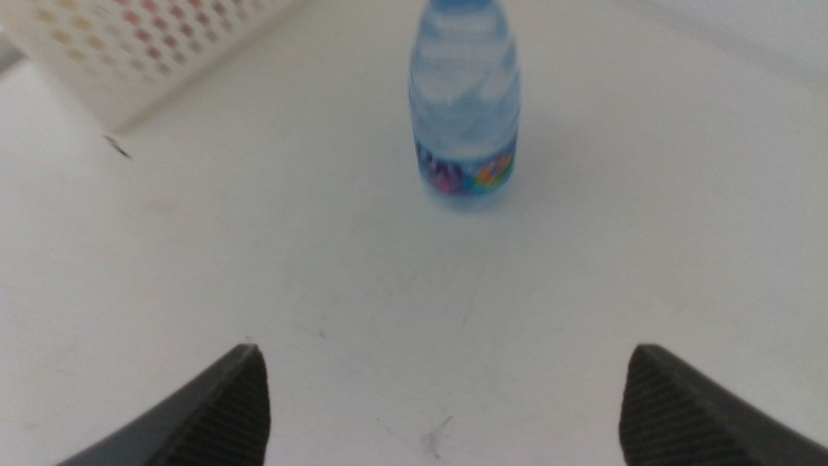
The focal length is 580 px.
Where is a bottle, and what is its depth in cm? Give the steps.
Position in the image: (472, 104)
Edge pixels: (410, 103), (519, 103)
Apparent size = 519 - 410 = 109 px
True size ≈ 6.1 cm
Depth = focal length × true size / apparent size = 580 × 6.1 / 109 = 32.5 cm
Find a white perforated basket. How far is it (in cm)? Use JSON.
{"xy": [122, 47], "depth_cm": 40.6}
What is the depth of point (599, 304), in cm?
36.0
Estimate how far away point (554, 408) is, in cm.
33.1
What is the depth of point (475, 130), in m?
0.326
